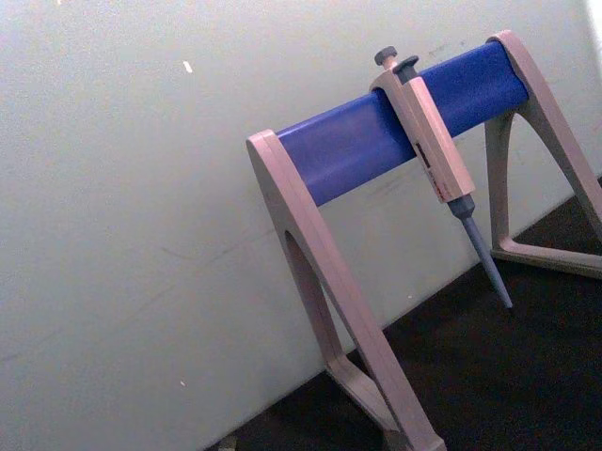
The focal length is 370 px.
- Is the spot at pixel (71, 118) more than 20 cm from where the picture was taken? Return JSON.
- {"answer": true}
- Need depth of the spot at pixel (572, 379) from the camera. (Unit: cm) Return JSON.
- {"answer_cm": 32.4}
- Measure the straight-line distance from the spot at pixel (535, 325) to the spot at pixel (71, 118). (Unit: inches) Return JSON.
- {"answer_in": 21.2}
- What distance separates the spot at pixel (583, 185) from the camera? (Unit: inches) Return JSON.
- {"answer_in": 13.7}
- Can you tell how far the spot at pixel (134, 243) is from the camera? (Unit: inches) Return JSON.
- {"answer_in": 16.3}
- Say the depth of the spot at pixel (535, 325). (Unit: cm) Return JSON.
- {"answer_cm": 39.6}
